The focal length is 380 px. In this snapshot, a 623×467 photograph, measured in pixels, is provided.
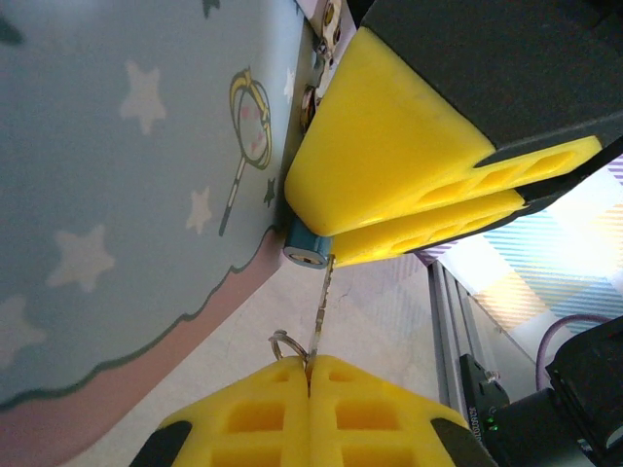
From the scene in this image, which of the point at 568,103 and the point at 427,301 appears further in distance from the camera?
the point at 427,301

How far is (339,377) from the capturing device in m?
0.081

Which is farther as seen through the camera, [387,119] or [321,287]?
[321,287]

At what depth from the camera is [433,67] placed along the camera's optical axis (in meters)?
0.069

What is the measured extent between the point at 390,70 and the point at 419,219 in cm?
4.4

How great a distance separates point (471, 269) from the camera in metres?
0.605

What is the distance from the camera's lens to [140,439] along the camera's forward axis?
0.135 metres

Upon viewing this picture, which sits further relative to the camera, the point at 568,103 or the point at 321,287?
the point at 321,287

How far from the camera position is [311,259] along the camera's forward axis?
98mm

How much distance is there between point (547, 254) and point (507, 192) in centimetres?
54.9

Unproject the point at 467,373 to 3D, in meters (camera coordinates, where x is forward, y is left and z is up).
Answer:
(0.379, -0.162, -0.138)

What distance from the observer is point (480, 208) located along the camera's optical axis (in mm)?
105

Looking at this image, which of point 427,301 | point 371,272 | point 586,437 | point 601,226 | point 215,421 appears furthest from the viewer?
point 601,226

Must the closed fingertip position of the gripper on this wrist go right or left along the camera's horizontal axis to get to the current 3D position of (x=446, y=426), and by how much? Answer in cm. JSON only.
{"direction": "right", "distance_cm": 2.2}

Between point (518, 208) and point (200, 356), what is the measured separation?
0.471 ft

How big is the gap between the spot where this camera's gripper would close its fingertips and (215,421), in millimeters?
33

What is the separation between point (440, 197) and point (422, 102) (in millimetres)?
21

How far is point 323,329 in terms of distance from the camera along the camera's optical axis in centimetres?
26.1

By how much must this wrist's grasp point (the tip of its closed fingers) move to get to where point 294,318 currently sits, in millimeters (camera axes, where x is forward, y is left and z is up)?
(153, 8, -19)

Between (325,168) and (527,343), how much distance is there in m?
0.677

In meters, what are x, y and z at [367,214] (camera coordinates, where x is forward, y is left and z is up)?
(0.079, -0.013, 0.004)

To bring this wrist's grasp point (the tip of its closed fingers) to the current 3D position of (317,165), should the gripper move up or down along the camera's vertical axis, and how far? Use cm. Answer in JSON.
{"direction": "up", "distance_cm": 5.0}

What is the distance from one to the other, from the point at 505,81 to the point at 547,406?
314 mm

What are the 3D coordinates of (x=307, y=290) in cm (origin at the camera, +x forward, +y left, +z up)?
(27.8, -0.1, -4.0)

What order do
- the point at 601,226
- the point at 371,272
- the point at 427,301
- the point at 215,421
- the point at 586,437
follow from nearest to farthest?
1. the point at 215,421
2. the point at 586,437
3. the point at 371,272
4. the point at 427,301
5. the point at 601,226

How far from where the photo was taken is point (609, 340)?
27.5 centimetres

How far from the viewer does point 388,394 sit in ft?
0.236
